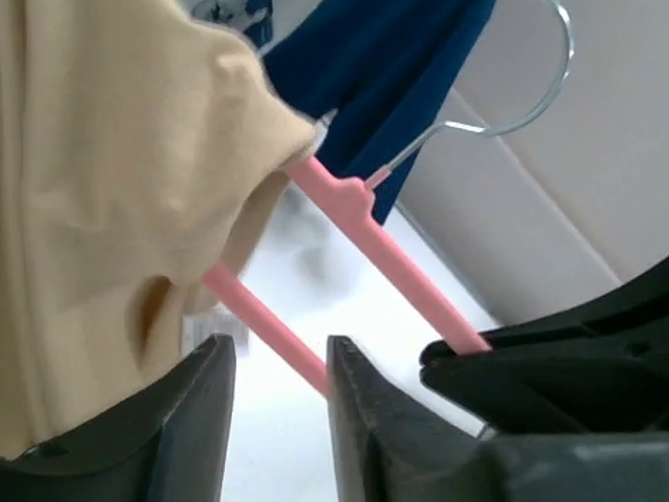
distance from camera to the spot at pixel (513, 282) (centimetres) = 79.4
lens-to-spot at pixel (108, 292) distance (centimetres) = 18.2
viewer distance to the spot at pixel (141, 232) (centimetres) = 17.7
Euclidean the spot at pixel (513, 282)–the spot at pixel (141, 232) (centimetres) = 69.3
